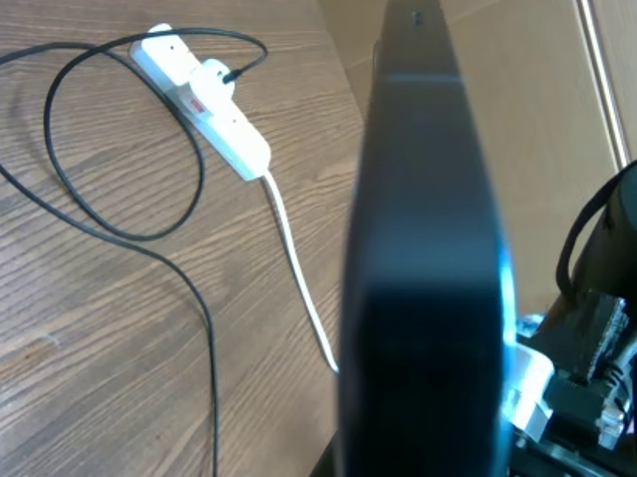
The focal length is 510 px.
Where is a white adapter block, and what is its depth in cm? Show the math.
Location: (187, 81)
Edges: (155, 37), (270, 160)
Span in the image = √((270 − 155)² + (160 − 37)²) = 168 px
Actual span ≈ 19.3 cm
Distance from the camera = focal length × actual span / span in the image = 510 × 19.3 / 168 = 58.6 cm
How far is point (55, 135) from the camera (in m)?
0.454
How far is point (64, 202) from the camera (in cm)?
44.9
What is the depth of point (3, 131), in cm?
41.7
